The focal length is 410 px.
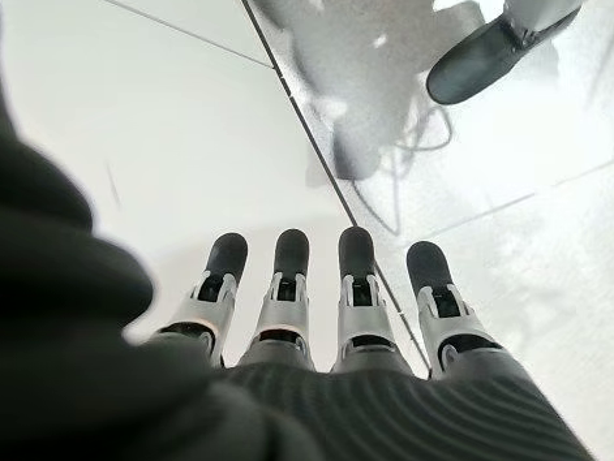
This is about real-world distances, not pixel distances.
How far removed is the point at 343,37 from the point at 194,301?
551 millimetres

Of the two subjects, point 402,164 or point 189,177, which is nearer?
point 189,177

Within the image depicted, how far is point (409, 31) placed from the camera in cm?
54.6

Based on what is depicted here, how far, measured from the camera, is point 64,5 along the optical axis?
0.240 meters

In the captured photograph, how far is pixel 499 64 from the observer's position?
1.651ft

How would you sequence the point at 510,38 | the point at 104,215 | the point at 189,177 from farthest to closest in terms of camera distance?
the point at 510,38
the point at 189,177
the point at 104,215

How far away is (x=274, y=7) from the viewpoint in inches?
23.30

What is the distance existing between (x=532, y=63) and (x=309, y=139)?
0.929ft

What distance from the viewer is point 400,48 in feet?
1.813

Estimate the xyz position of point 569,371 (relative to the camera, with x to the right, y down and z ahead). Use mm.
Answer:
(334, 180, 549)

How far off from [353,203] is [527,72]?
0.266m

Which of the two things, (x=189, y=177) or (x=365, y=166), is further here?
(x=365, y=166)

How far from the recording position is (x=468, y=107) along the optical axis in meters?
0.540

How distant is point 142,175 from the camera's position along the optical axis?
23.4 cm

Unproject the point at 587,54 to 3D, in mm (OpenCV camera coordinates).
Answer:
(325, -206, 495)

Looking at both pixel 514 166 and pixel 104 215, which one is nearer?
pixel 104 215

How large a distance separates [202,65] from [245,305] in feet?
0.723

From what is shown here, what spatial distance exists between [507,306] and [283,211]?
365mm

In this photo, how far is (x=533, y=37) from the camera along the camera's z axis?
0.482m

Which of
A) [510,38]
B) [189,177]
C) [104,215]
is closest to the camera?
[104,215]

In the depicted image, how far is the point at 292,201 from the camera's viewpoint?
0.395m

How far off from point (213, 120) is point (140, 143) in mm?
98

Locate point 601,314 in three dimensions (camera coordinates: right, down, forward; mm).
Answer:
(366, 104, 536)
